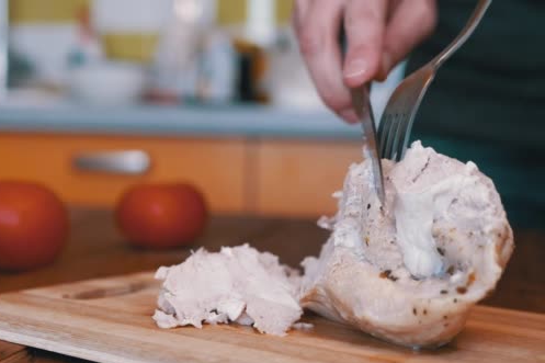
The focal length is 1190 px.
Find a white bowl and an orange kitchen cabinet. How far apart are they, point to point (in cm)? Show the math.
White bowl: pixel (108, 83), depth ≈ 240.6 cm
Orange kitchen cabinet: pixel (105, 183), depth ≈ 224.4 cm
Gap in the image plane ≈ 20.2 cm
Depth gap = 240.6 - 224.4 = 16.2 cm
Total distance = sqrt(gap in the image plane^2 + depth gap^2) = sqrt(20.2^2 + 16.2^2) = 25.9 cm
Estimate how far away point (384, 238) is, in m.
1.121
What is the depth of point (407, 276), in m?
1.104
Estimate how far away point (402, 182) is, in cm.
111.6
